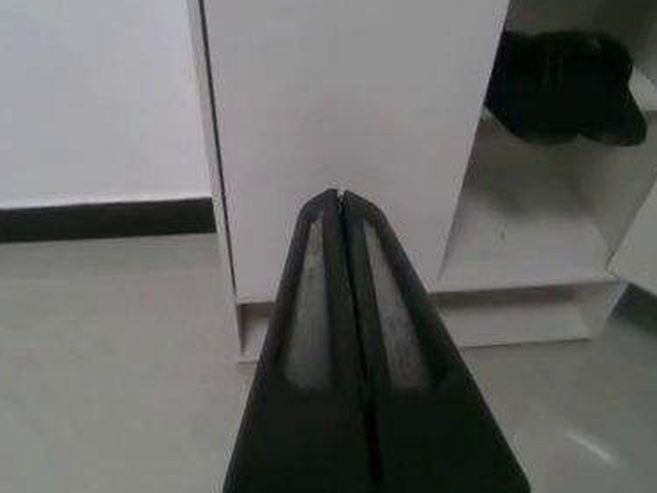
Prompt: Give me the range from the camera to pixel (117, 359).
Response: About 76.2 centimetres from the camera.

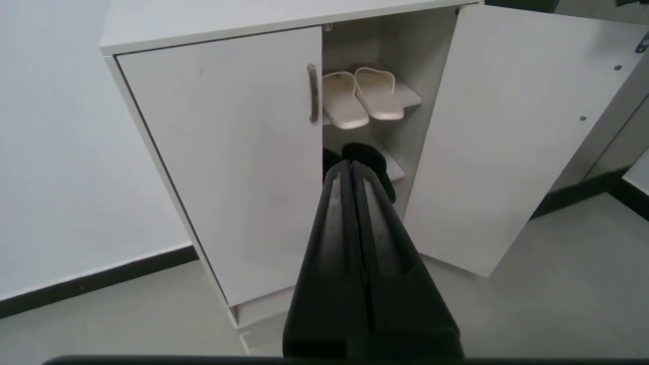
Prompt: Give me the range from the camera to pixel (117, 220).
Response: About 81.9 centimetres from the camera.

